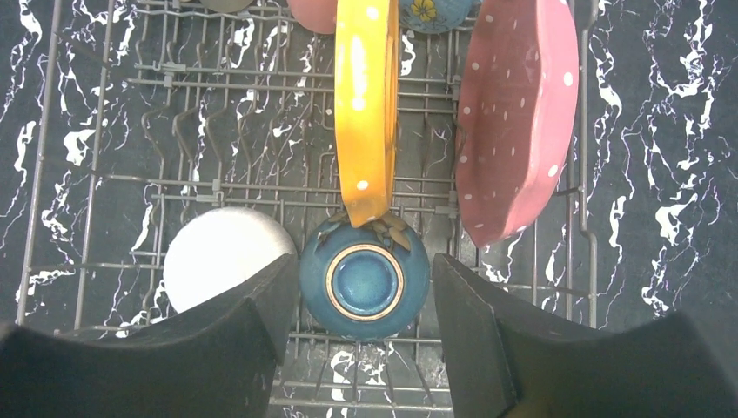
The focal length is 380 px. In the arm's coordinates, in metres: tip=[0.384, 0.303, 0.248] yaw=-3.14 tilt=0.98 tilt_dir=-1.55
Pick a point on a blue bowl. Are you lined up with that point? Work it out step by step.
Blue bowl: at (365, 278)
Going straight down, the gripper lands at: (370, 257)
Offset right in the picture ~ -0.004 m
Offset up in the picture ~ -0.016 m
Picture right, in the arm's axes = (cos(yaw), sin(yaw)) = (cos(-3.14), sin(-3.14)) = (-1.000, -0.002)
Picture up, in the arm's axes = (-sin(yaw), cos(yaw)) = (0.002, -1.000)
Move = offset right * picture right + offset up * picture up = -0.004 * (-1.000, -0.002) + (-0.016) * (0.002, -1.000) = (0.004, 0.016) m
Goal = tip + move = (0.384, 0.303) + (0.004, 0.016) = (0.388, 0.319) m
Length of the move = sqrt(0.004**2 + 0.016**2) = 0.016 m
Lined up (within 0.02 m)? 0.016 < 0.02, so yes
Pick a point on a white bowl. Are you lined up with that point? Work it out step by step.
White bowl: at (229, 243)
Going straight down, the gripper lands at: (370, 257)
Offset right in the picture ~ -0.114 m
Offset up in the picture ~ 0.012 m
Picture right, in the arm's axes = (cos(yaw), sin(yaw)) = (cos(-3.14), sin(-3.14)) = (-1.000, -0.002)
Picture up, in the arm's axes = (-sin(yaw), cos(yaw)) = (0.002, -1.000)
Move = offset right * picture right + offset up * picture up = -0.114 * (-1.000, -0.002) + 0.012 * (0.002, -1.000) = (0.114, -0.012) m
Goal = tip + move = (0.384, 0.303) + (0.114, -0.012) = (0.498, 0.291) m
Length of the move = sqrt(0.114**2 + (-0.012)**2) = 0.115 m
Lined up (within 0.02 m)? 0.115 >= 0.02, so no
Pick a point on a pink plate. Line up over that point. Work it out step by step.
Pink plate: at (503, 115)
Going straight down, the gripper lands at: (370, 257)
Offset right in the picture ~ 0.101 m
Offset up in the picture ~ 0.106 m
Picture right, in the arm's axes = (cos(yaw), sin(yaw)) = (cos(-3.14), sin(-3.14)) = (-1.000, -0.002)
Picture up, in the arm's axes = (-sin(yaw), cos(yaw)) = (0.002, -1.000)
Move = offset right * picture right + offset up * picture up = 0.101 * (-1.000, -0.002) + 0.106 * (0.002, -1.000) = (-0.101, -0.106) m
Goal = tip + move = (0.384, 0.303) + (-0.101, -0.106) = (0.283, 0.197) m
Length of the move = sqrt((-0.101)**2 + (-0.106)**2) = 0.146 m
Lined up already (within 0.02 m)? 0.146 >= 0.02, so no
